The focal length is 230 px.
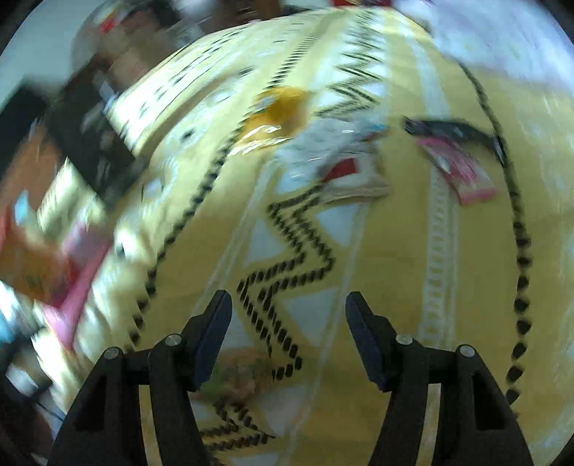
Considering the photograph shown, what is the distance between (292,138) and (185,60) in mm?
747

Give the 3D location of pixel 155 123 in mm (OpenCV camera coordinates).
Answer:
(-269, -225, 374)

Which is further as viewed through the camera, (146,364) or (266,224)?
(266,224)

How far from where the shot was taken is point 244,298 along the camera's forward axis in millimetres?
170

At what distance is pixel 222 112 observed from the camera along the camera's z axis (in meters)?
0.31

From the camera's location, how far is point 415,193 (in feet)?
0.56

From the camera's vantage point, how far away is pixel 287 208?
201mm

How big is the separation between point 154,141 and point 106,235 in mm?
184

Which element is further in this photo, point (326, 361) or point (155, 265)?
point (155, 265)

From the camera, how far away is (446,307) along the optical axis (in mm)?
124

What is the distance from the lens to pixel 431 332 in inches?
4.71

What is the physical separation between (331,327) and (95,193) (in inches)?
13.67

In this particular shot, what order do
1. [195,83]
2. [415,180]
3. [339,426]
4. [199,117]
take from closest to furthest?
[339,426] → [415,180] → [199,117] → [195,83]

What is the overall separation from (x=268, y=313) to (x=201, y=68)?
65.9 cm

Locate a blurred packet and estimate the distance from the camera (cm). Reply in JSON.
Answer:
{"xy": [241, 372], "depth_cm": 14.2}

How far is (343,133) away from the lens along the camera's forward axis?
0.662ft

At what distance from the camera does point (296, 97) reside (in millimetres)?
256

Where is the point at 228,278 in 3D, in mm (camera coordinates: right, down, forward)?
(-49, 38, 183)
